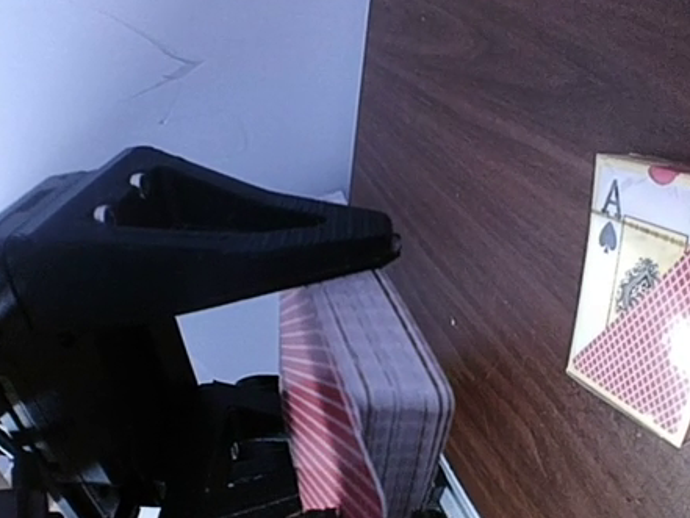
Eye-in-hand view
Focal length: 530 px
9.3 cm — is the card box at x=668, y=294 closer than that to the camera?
No.
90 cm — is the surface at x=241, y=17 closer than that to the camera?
Yes.
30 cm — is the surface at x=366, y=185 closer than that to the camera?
No.
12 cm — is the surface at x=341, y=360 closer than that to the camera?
Yes.
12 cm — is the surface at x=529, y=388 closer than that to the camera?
No.
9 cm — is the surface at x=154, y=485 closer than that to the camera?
No.
